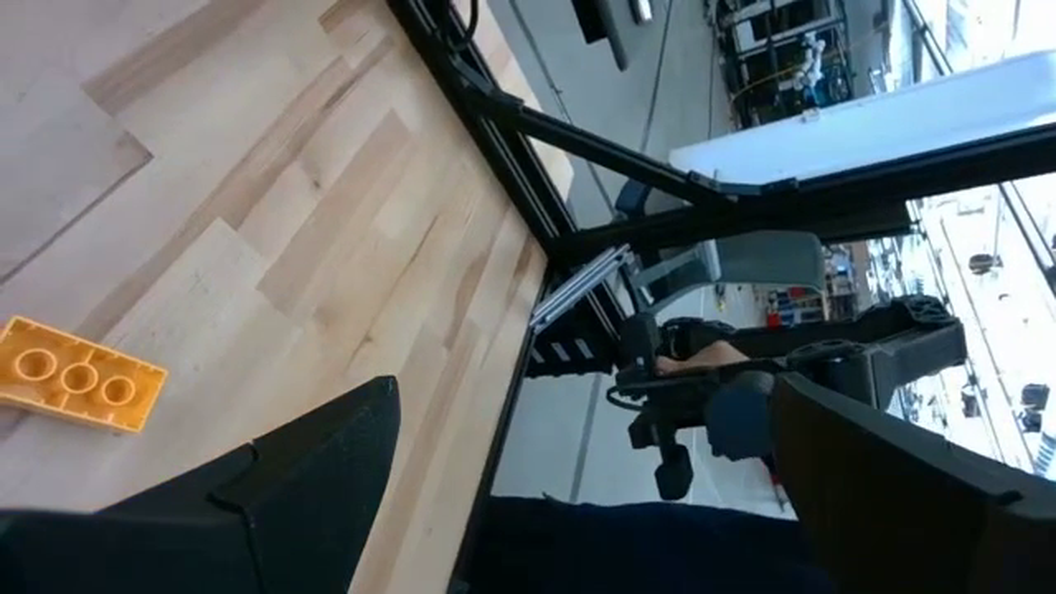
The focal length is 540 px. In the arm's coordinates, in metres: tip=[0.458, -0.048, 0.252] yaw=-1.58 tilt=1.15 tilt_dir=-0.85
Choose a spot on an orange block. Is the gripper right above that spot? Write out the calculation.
Orange block: at (71, 380)
Where the gripper would land: (53, 435)
Error right in the picture ≈ -0.004 m
Error up in the picture ≈ 0.022 m
Picture right, in the arm's axes = (cos(yaw), sin(yaw)) = (cos(-1.58), sin(-1.58)) = (-0.009, -1.000)
Picture up, in the arm's axes = (-sin(yaw), cos(yaw)) = (1.000, -0.009)
Move = error right × picture right + error up × picture up = -0.004 × (-0.009, -1.000) + 0.022 × (1.000, -0.009) = (0.022, 0.004) m
New position = tip + move = (0.458, -0.048) + (0.022, 0.004) = (0.480, -0.044) m
Length of the move = √(0.022² + 0.004²) = 0.022 m
Lined up (within 0.02 m)? 0.022 ≥ 0.02, so no
